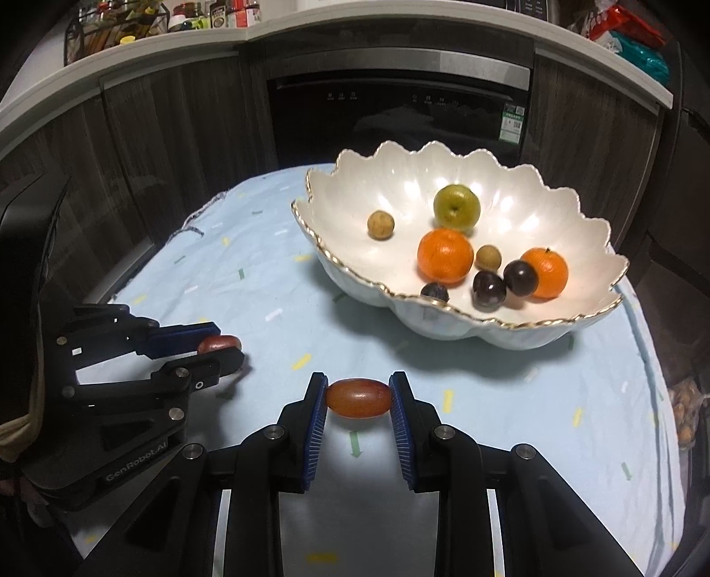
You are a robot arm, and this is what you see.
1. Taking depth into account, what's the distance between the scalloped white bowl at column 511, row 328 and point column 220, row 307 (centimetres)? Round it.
The distance of the scalloped white bowl at column 511, row 328 from point column 220, row 307 is about 21 centimetres.
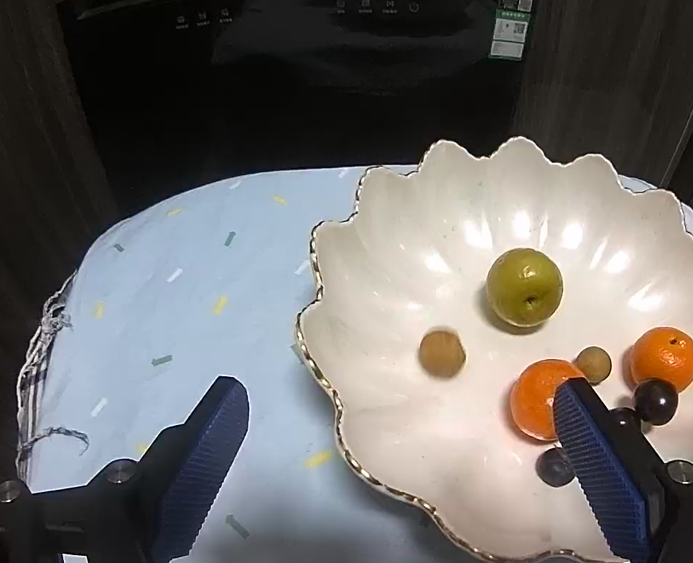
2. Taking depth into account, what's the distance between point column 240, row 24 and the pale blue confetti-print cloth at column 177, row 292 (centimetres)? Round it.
The distance of point column 240, row 24 from the pale blue confetti-print cloth at column 177, row 292 is about 33 centimetres.
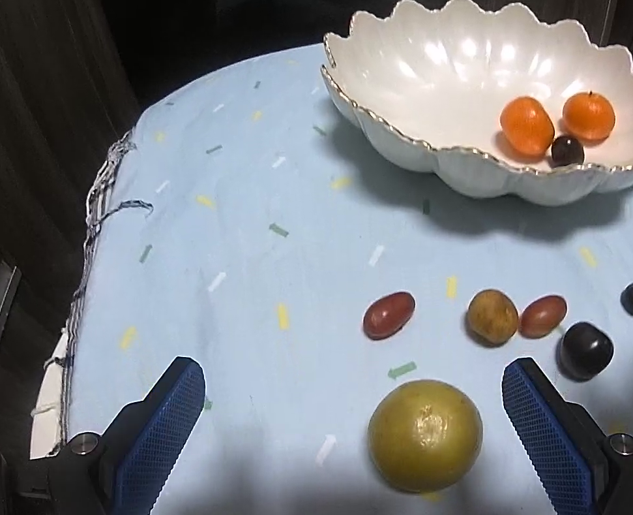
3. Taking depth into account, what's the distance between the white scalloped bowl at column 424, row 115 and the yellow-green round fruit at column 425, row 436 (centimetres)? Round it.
The distance of the white scalloped bowl at column 424, row 115 from the yellow-green round fruit at column 425, row 436 is about 26 centimetres.
